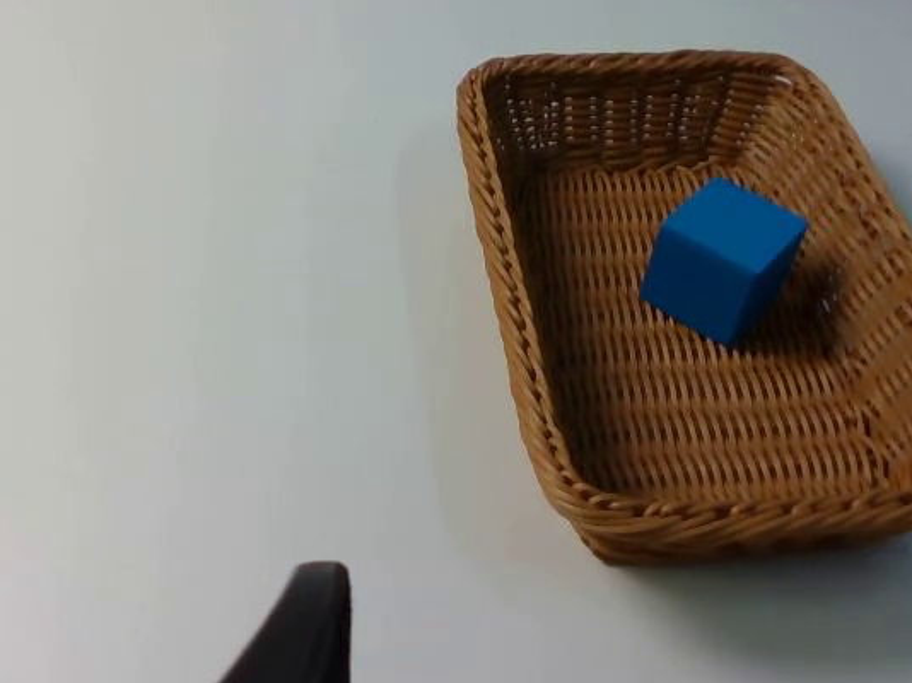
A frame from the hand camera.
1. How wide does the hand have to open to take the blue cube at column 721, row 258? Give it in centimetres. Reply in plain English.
I'd say 6.6 cm.
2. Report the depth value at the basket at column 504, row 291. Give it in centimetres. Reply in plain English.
Roughly 46.6 cm from the viewpoint.
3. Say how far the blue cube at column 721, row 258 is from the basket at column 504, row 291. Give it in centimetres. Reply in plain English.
Roughly 10.2 cm.
